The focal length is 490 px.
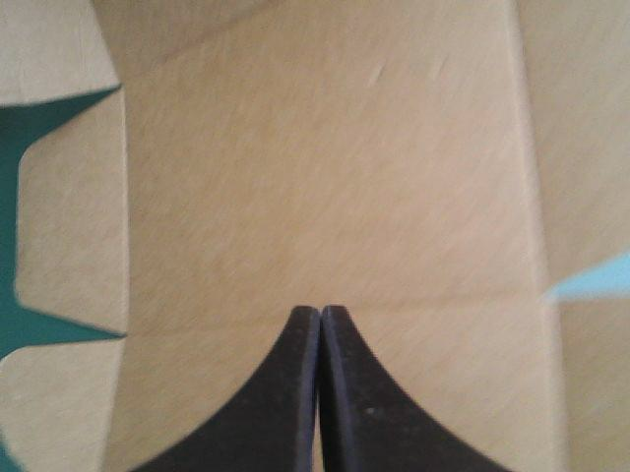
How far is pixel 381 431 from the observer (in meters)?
0.069

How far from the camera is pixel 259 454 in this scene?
0.062 m

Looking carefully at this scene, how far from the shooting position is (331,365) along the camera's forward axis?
91 mm

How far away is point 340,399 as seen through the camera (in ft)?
0.259

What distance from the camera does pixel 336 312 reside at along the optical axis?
115 mm

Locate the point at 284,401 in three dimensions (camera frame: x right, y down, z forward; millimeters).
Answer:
(-5, 30, 77)

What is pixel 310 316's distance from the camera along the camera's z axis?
11.0cm

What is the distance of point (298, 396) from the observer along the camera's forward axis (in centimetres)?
7.9

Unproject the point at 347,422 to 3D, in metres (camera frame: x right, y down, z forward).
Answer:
(0.005, 0.031, 0.072)

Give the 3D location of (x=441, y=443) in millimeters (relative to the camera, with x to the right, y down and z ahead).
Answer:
(17, 31, 66)

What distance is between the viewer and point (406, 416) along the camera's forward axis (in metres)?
0.074

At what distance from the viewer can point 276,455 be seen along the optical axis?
6.1cm
